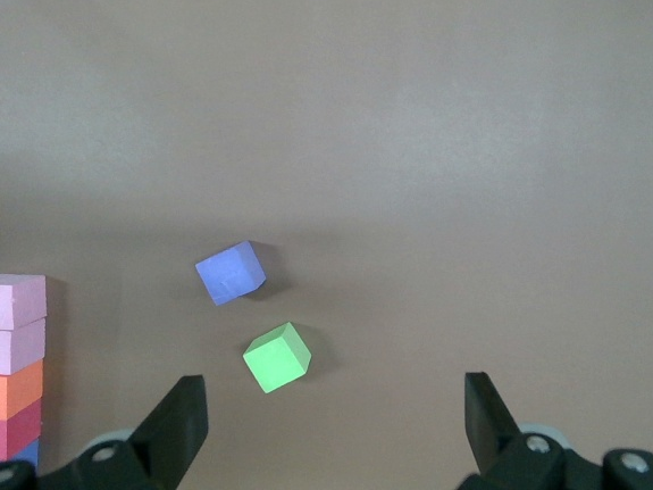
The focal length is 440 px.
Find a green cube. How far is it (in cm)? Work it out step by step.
Position in the image: (278, 356)
Endpoints: (252, 371), (304, 343)
Span in pixels = √((304 − 252)² + (371 − 343)²) = 59 px
Actual span ≈ 7.5 cm
Distance from the camera = focal length × actual span ÷ span in pixels = 440 × 7.5 ÷ 59 = 55.9 cm
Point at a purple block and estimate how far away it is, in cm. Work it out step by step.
Position in the image: (231, 274)
Endpoints: (206, 286), (258, 261)
Span in pixels = √((258 − 206)² + (286 − 261)²) = 58 px
Actual span ≈ 7.2 cm
Distance from the camera = focal length × actual span ÷ span in pixels = 440 × 7.2 ÷ 58 = 54.6 cm
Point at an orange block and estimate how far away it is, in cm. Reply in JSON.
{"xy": [21, 388], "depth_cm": 58.7}
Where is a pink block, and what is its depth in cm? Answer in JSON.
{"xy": [21, 291], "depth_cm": 56.3}
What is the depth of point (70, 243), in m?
0.62
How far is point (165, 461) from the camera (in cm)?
11.8
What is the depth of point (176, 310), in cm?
62.2
